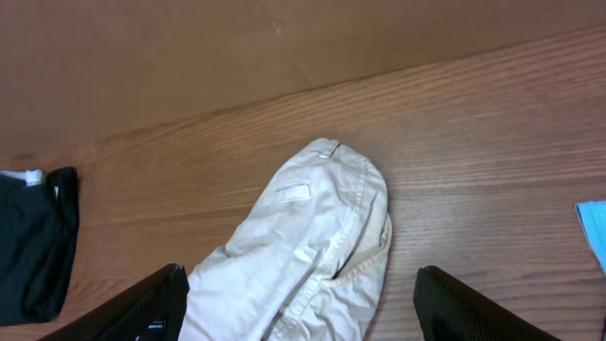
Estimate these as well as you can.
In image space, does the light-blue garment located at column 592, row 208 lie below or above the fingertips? above
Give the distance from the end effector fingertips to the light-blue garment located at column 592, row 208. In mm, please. 346 mm
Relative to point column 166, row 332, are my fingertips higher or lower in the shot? higher
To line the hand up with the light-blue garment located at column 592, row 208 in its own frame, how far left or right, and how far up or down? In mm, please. right: 281 mm, down: 86 mm
